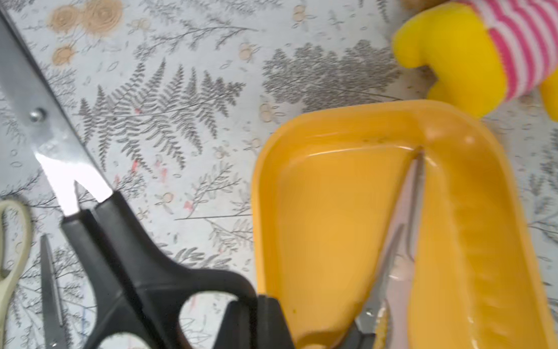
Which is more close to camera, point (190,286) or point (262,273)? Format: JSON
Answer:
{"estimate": "point (190,286)"}
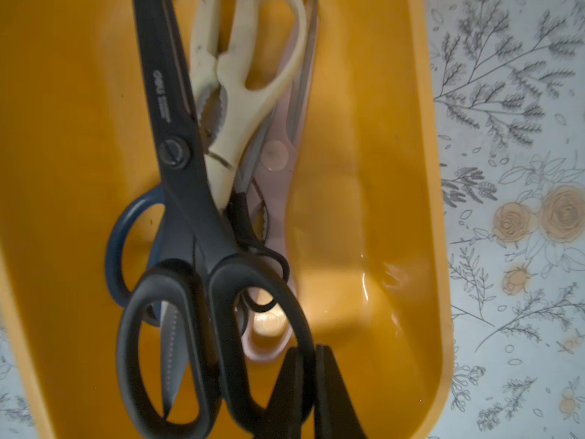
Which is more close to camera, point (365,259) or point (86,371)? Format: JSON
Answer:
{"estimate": "point (86,371)"}
